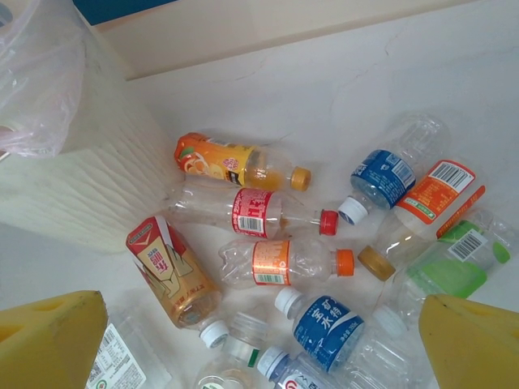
**Along the gripper's forward direction, how far do the fingertips have left to the orange-juice bottle @ (x=251, y=166)?
[1] 334 millimeters
[2] 616 millimeters
[3] 98 millimeters
[4] 181 millimeters**
[1]

**Please say if the orange-juice bottle @ (x=251, y=166) is on the left or right of the tool.
[1] right
[2] left**
[2]

**How far is the fingertip position from the red label @ (x=251, y=202)?
[1] 305 millimeters
[2] 793 millimeters
[3] 492 millimeters
[4] 1278 millimeters**
[1]

**Could you tell me how far to the left or right the white cap @ (x=352, y=211) is from the fingers?
[1] right by 107 millimeters
[2] left by 107 millimeters**
[1]

**Are you pointing at the orange-label bottle @ (x=200, y=154) closely enough that the miss is under 50 millimeters?
[1] No
[2] Yes**
[1]

**How far is the orange-label bottle @ (x=200, y=154) in front of your fingers, counting only the gripper's forward direction?
[1] 221 millimeters
[2] 609 millimeters
[3] 367 millimeters**
[3]

**How much more forward travel do the fingers need to be level with the white cap @ (x=352, y=211)?
[1] 258 millimeters
[2] 533 millimeters**
[1]

